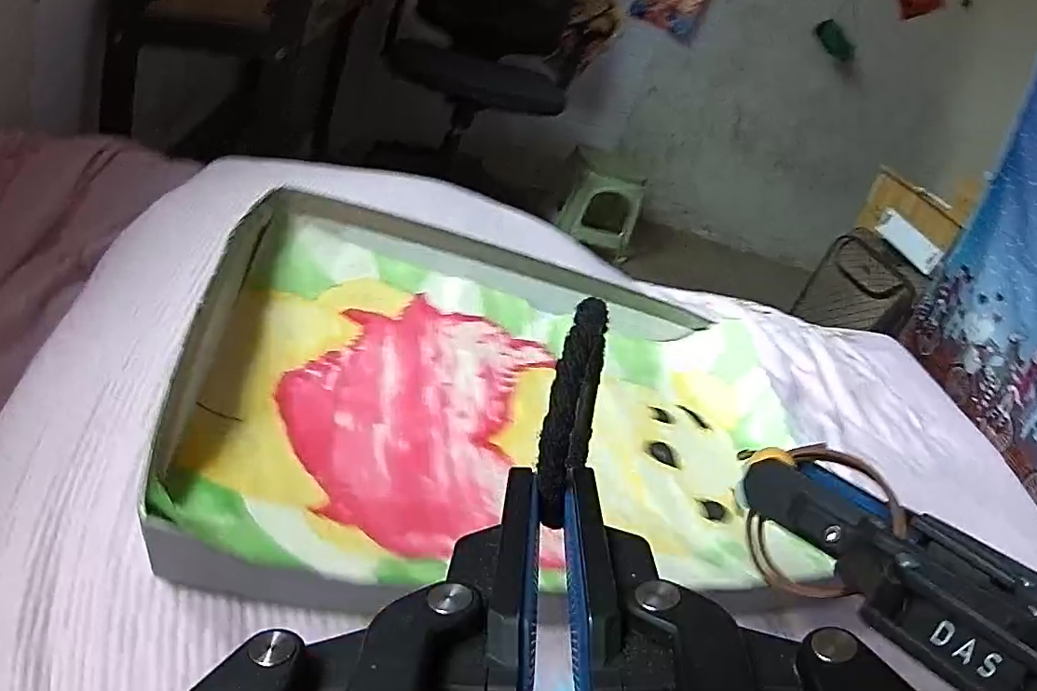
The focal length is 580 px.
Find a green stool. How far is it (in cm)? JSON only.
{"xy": [606, 183], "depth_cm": 178.0}
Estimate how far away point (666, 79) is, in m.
2.038
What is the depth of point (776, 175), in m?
2.377
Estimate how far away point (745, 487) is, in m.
0.183
